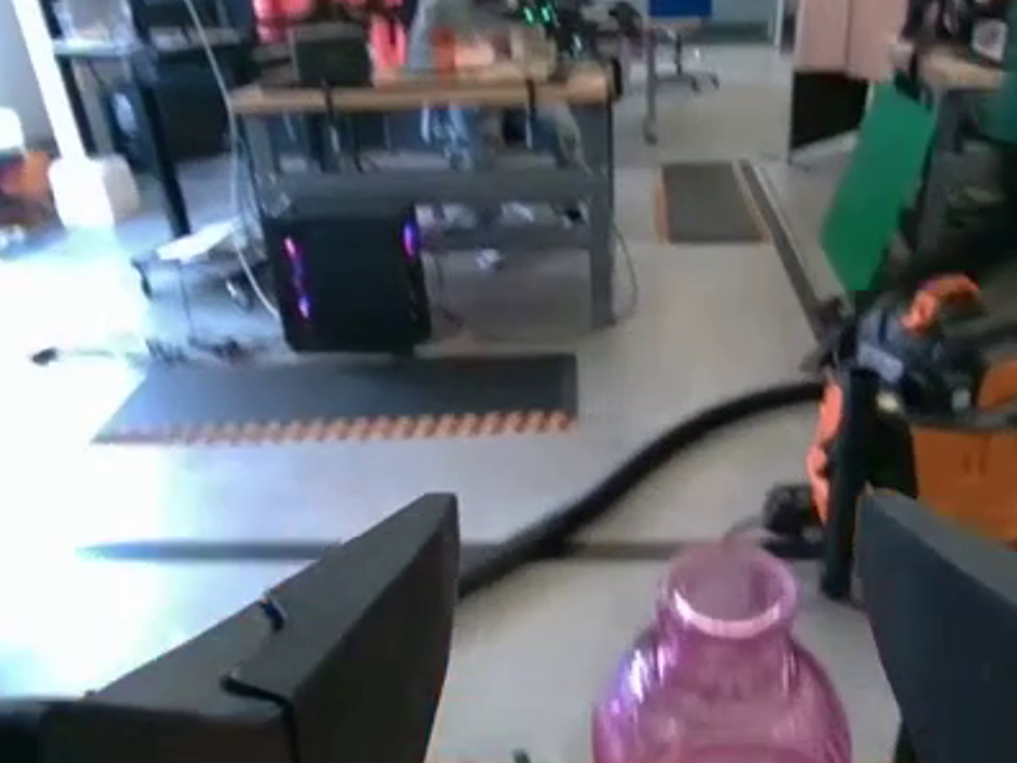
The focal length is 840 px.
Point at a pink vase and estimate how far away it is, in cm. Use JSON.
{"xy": [717, 728], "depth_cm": 17.7}
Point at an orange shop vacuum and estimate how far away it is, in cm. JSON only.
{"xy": [941, 409], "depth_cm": 157.5}
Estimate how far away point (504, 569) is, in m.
1.876
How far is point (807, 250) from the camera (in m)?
3.680
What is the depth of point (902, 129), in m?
3.091
